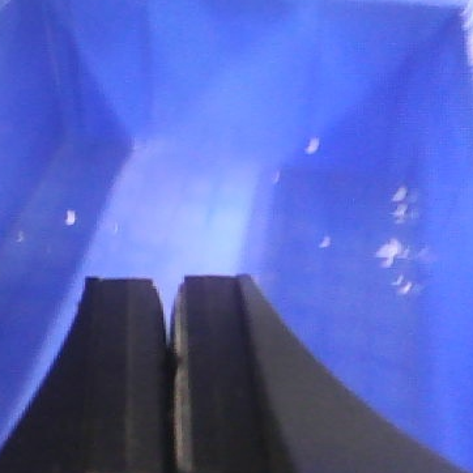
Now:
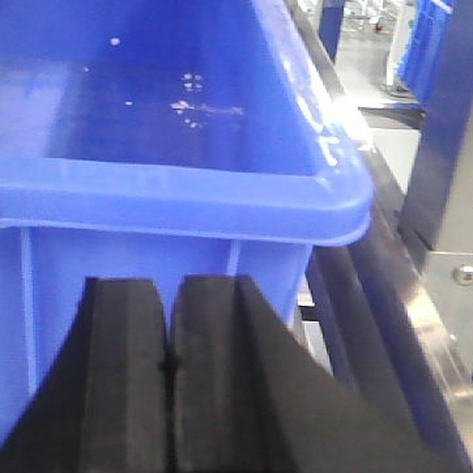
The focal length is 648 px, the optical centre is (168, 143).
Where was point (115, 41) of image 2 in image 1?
[314, 145]
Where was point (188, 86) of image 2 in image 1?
[400, 215]
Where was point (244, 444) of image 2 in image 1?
on the gripper
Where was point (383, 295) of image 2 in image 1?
out of view
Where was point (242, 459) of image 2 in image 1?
on the gripper
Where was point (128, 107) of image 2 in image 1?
[328, 248]
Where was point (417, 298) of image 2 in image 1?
out of view
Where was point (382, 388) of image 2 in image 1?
out of view
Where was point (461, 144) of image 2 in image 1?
out of view
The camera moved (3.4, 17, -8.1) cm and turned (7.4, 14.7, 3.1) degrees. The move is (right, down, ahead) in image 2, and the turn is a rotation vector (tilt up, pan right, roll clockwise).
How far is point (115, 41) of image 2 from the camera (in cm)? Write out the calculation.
Match in image 1: (314, 145)
Lens distortion: small
Without the rotation = (314, 145) rotated by (-7.4, -14.7, -3.1) degrees = (148, 225)
Disparity in y = 225 - 41 = 184 px
Pixels from centre = 225 - 143 = 82 px
Depth = (focal length * move down - pixels from centre * move ahead) / disparity = (648 * 17 - 82 * (-8.1)) / 184 = (11016 - (-664.2)) / 184 = 11680.2 / 184 = 63.5 cm
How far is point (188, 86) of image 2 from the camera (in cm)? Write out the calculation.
Match in image 1: (400, 215)
Lens distortion: small
Without the rotation = (400, 215) rotated by (-7.4, -14.7, -3.1) degrees = (233, 287)
Disparity in y = 287 - 86 = 201 px
Pixels from centre = 287 - 143 = 144 px
Depth = (focal length * move down - pixels from centre * move ahead) / disparity = (648 * 17 - 144 * (-8.1)) / 201 = (11016 - (-1166.4)) / 201 = 12182.4 / 201 = 60.6 cm
